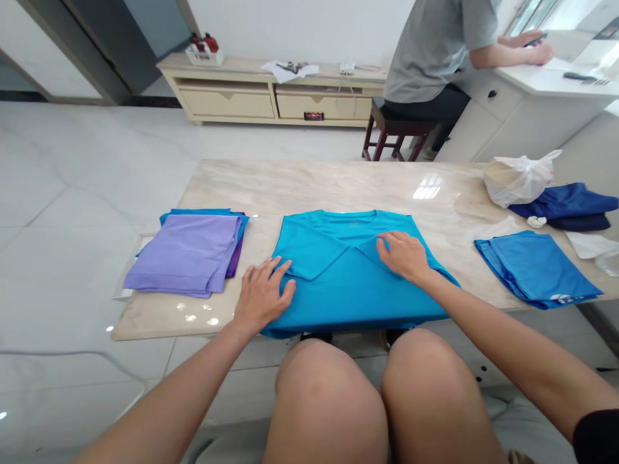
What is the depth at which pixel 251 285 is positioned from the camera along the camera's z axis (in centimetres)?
46.6

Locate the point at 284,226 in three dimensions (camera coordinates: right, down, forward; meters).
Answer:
(-0.060, -0.018, 0.613)

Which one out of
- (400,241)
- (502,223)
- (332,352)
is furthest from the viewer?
(502,223)

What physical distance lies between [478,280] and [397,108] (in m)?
1.206

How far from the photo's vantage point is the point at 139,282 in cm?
50.3

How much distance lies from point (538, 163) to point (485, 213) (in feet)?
0.731

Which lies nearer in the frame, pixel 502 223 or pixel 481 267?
pixel 481 267

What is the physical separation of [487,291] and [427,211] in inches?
13.03

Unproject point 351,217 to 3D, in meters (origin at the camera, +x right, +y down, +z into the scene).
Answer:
(0.121, -0.053, 0.617)

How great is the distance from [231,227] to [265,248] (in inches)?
3.91

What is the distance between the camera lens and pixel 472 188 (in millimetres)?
705

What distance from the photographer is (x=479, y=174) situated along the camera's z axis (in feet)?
2.504

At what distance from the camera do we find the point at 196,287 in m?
0.491

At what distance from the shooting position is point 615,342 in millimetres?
687

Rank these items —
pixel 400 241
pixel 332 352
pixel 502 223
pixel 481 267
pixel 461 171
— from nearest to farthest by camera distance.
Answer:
pixel 332 352 < pixel 400 241 < pixel 481 267 < pixel 502 223 < pixel 461 171

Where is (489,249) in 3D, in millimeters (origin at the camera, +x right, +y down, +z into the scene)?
(469, 62, 514)

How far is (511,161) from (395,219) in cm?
39.4

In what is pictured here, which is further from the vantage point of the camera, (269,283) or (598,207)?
(598,207)

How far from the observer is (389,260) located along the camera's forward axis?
45.0cm

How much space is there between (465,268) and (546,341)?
310 millimetres

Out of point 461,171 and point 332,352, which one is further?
point 461,171

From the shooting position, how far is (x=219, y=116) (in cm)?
186.6

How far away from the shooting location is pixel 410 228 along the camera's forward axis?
1.909ft
